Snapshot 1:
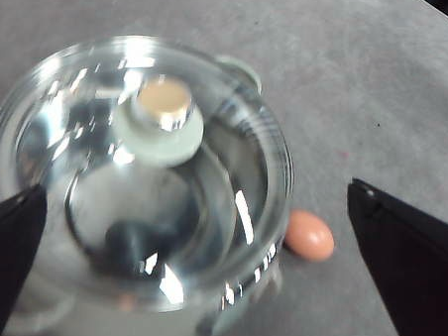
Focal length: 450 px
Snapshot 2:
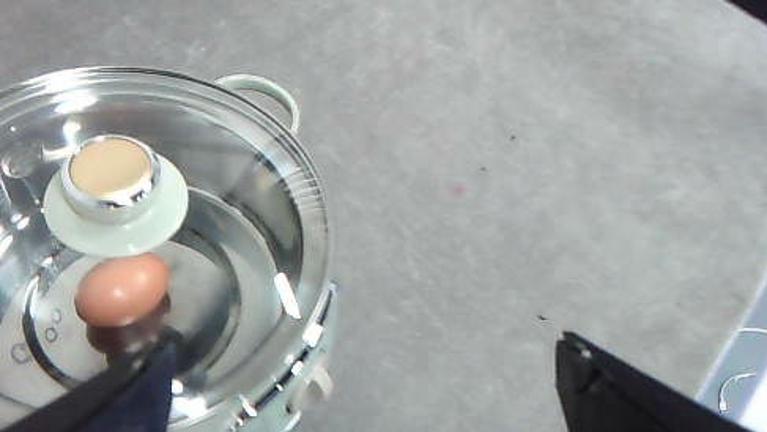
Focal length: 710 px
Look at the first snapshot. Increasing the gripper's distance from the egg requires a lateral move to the left.
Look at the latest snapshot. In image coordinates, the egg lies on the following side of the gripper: left.
